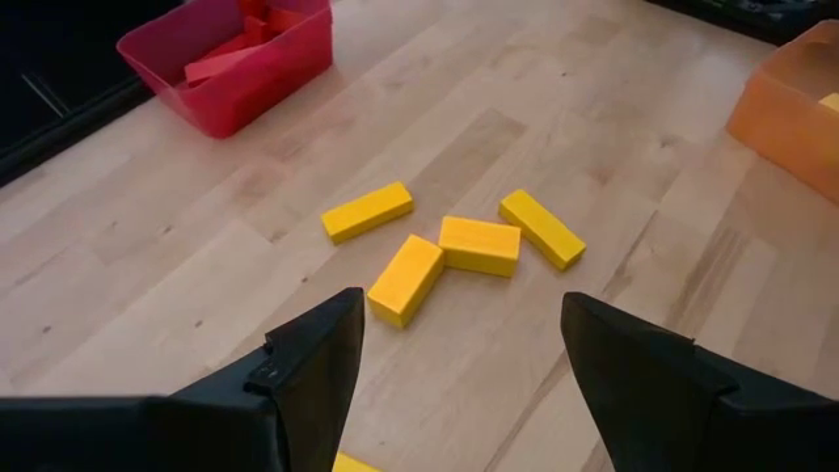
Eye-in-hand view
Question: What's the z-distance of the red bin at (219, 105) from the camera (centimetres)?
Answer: About 39.6 cm from the camera.

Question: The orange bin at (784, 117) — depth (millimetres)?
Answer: About 362 mm from the camera.

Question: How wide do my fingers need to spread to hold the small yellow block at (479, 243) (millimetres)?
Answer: Looks like 37 mm.

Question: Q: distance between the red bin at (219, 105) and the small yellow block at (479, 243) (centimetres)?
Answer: About 27.7 cm apart.

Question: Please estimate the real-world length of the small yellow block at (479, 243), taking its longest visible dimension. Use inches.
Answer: 2.3 in or so.

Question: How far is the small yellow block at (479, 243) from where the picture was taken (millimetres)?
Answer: That's 318 mm.

